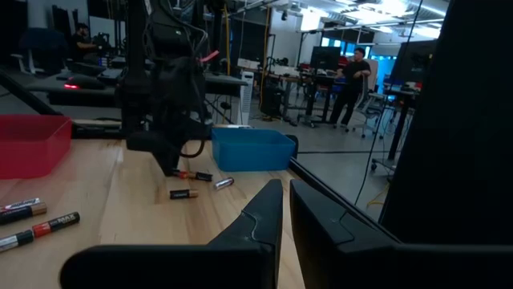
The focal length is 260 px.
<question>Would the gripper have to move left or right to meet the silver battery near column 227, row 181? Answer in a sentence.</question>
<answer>Compared with the jaws, the silver battery near column 227, row 181 is off to the left.</answer>
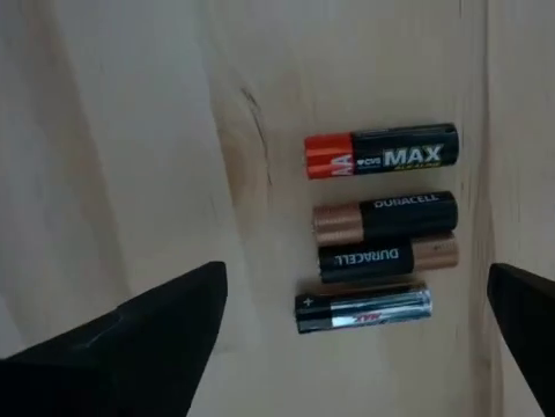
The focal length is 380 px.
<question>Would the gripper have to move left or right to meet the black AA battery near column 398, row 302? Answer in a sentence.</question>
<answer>Compared with the jaws, the black AA battery near column 398, row 302 is off to the right.</answer>
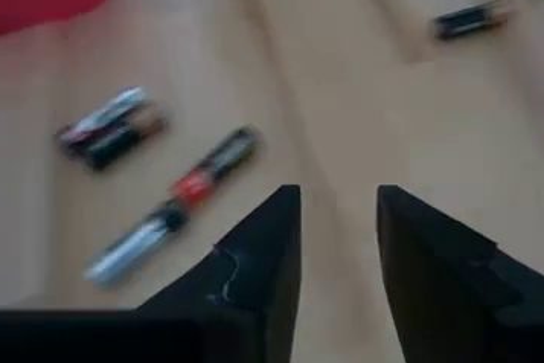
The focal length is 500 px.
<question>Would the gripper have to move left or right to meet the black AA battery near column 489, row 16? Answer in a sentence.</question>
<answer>Compared with the jaws, the black AA battery near column 489, row 16 is off to the right.</answer>
